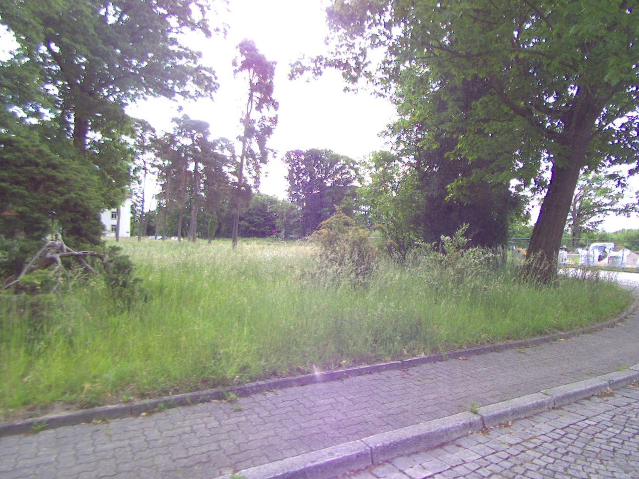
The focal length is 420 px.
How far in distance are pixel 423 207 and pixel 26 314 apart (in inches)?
560

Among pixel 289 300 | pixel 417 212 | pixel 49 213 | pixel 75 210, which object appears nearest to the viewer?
pixel 289 300

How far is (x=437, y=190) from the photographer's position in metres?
16.1

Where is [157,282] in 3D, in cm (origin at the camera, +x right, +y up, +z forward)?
(-340, -86, 875)

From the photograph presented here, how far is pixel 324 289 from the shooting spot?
5.84m

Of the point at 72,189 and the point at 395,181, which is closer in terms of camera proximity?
the point at 72,189

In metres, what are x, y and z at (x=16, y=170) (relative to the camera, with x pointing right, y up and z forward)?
(-6.53, 1.43, 8.96)

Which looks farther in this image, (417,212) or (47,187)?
(417,212)

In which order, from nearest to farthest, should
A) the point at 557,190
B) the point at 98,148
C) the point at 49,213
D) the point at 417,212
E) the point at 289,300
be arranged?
the point at 289,300 → the point at 49,213 → the point at 557,190 → the point at 417,212 → the point at 98,148

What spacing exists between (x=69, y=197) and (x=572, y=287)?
1175 cm

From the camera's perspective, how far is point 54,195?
886cm

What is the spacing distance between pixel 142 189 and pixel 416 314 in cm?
6986

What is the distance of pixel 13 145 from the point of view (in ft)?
30.0

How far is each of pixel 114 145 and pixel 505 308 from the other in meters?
32.2

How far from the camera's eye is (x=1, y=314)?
14.5 feet

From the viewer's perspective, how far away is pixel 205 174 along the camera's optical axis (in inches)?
2415

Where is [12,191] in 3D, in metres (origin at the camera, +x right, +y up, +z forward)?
(-6.45, 0.96, 8.72)

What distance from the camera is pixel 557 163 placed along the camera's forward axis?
37.4ft

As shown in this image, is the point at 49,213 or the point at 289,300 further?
the point at 49,213

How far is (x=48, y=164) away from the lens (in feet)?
31.4

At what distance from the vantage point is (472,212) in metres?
16.1

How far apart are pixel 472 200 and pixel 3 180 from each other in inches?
560

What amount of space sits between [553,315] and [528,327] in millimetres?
1172
